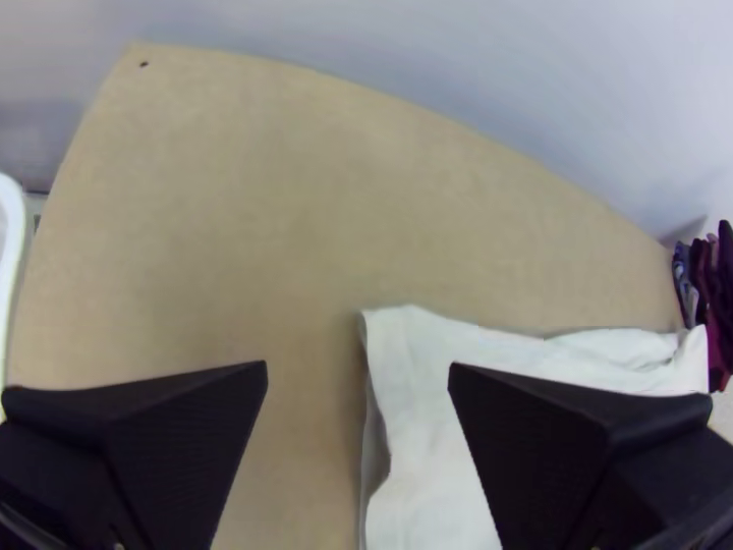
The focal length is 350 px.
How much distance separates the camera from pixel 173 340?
15.3cm

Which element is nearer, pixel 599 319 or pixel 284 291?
pixel 284 291

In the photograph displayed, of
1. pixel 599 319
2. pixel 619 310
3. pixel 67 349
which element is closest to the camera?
pixel 67 349

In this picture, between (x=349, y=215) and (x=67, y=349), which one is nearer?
(x=67, y=349)

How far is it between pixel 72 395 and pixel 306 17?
310 millimetres

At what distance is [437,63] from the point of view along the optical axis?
29.2 cm

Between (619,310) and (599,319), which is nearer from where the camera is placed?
(599,319)

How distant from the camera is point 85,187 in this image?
0.493 ft

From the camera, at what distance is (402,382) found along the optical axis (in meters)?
0.199

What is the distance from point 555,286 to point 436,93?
22.6cm

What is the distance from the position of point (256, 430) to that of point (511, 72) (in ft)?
1.235

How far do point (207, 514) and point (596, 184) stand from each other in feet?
1.986

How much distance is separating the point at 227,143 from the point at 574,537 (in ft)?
0.793

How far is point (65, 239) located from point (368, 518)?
229 millimetres

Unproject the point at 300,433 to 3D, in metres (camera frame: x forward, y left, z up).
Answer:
(0.166, 0.033, -0.081)

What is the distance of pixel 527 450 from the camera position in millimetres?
66

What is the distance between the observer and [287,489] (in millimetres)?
152

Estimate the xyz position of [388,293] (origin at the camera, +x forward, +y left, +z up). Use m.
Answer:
(0.214, -0.013, -0.011)

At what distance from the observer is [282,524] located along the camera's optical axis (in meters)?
0.144

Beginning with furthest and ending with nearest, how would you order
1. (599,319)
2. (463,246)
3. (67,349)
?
(599,319), (463,246), (67,349)

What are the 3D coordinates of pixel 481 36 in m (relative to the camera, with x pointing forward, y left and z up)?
(0.258, -0.107, 0.221)

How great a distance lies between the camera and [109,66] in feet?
0.775

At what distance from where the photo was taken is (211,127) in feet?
0.645
